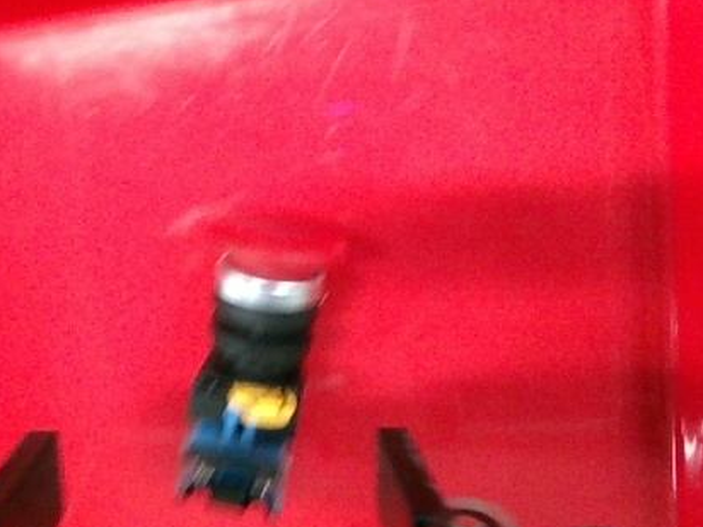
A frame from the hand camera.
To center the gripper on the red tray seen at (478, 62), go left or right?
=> Right
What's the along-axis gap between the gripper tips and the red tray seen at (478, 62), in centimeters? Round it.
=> Around 2 cm
